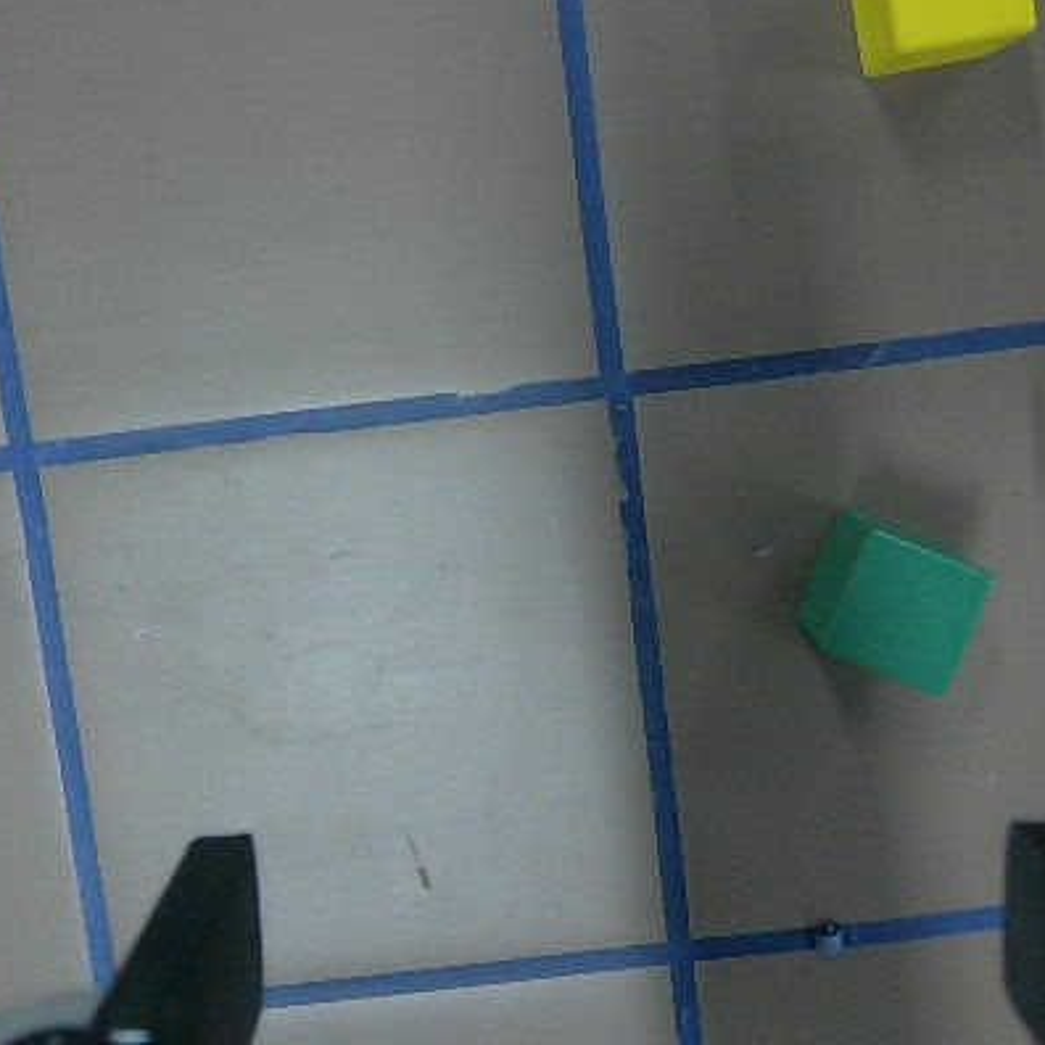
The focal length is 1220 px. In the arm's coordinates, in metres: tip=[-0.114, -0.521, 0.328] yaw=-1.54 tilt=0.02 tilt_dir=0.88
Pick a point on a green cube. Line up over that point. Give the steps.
Green cube: at (893, 608)
Where the gripper would land: (569, 480)
Offset right in the picture ≈ 0.119 m
Offset up in the picture ≈ -0.043 m
Picture right, in the arm's axes = (cos(yaw), sin(yaw)) = (cos(-1.54), sin(-1.54)) = (0.031, -1.000)
Picture up, in the arm's axes = (-sin(yaw), cos(yaw)) = (1.000, 0.031)
Move = offset right × picture right + offset up × picture up = 0.119 × (0.031, -1.000) + (-0.043) × (1.000, 0.031) = (-0.039, -0.120) m
Goal = tip + move = (-0.114, -0.521) + (-0.039, -0.120) = (-0.153, -0.641) m
Distance to move = √((-0.039)² + (-0.120)²) = 0.126 m
Already lined up (within 0.02 m)? 0.126 ≥ 0.02, so no
